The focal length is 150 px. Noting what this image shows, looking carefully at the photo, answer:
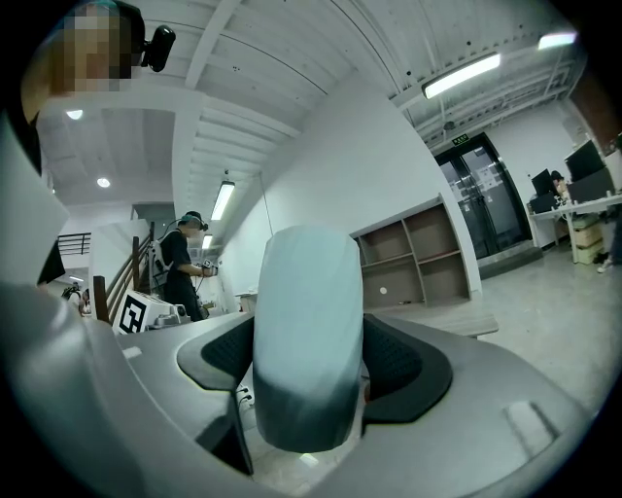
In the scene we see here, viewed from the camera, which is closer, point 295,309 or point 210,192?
point 295,309

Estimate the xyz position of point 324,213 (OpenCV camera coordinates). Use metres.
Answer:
(0.119, -0.305, 1.369)

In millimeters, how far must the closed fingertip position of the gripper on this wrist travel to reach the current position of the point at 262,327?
39

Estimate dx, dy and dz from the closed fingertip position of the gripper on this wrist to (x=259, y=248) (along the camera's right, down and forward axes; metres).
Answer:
(-0.873, -0.005, 2.271)

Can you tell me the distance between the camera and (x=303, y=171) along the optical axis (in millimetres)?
1517

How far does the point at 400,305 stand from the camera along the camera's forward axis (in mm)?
883

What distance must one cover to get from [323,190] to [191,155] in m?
1.771

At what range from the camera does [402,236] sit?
0.891m

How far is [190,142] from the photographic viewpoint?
4.006 feet

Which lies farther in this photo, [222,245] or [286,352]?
[222,245]

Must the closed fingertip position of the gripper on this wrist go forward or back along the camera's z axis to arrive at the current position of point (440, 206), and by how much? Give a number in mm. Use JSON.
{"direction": "forward", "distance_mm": 594}

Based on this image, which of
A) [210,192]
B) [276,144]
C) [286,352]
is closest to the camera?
[286,352]

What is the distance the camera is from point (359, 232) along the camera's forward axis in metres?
1.038

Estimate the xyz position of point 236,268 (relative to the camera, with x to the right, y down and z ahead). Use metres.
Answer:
(-1.859, 0.579, 3.394)

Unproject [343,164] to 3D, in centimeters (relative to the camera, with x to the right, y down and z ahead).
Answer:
(27.8, -70.3, 117.0)

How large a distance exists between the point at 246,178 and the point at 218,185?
1.655ft

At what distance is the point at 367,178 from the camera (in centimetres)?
103.5

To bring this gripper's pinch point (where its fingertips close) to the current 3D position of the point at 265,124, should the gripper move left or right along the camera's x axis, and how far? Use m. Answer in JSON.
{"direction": "left", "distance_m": 0.482}

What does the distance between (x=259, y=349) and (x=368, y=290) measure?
1165 millimetres

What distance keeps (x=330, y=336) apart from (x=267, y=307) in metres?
0.037

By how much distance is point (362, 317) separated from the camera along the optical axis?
3.21 inches

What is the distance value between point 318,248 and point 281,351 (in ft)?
0.194

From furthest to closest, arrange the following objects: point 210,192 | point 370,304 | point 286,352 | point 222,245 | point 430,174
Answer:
point 222,245, point 210,192, point 370,304, point 430,174, point 286,352

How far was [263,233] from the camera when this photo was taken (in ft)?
7.309

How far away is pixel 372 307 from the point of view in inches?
42.12

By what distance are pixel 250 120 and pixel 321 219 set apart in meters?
1.440

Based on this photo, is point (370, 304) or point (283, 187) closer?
point (370, 304)
